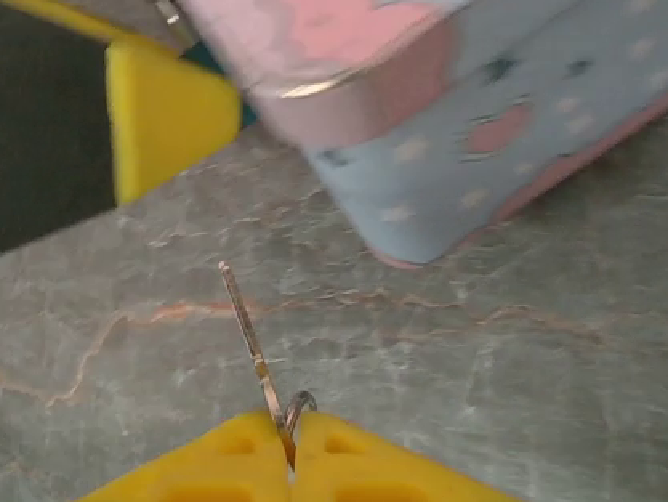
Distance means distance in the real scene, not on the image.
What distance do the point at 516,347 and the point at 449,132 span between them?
83 millimetres

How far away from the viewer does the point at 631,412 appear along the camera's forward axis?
15.2cm

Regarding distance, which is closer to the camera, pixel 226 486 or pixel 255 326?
pixel 226 486

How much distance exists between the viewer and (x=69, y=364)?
270mm

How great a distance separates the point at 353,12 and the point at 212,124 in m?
0.07

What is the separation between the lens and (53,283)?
0.29m

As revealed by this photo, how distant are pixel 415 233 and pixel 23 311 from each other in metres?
0.24

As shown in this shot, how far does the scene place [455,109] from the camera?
0.10m

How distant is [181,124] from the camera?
14.1 centimetres

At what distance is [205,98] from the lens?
0.14 meters

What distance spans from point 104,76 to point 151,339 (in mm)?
141

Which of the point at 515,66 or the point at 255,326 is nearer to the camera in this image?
the point at 515,66

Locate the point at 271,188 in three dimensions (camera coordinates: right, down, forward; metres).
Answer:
(-0.023, -0.023, 0.226)

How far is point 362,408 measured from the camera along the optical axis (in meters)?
0.19

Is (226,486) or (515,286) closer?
(226,486)

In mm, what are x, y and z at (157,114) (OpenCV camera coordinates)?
(-39, -30, 135)

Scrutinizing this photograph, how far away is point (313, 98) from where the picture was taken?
9.0 cm

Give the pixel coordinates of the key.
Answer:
[252, 347]
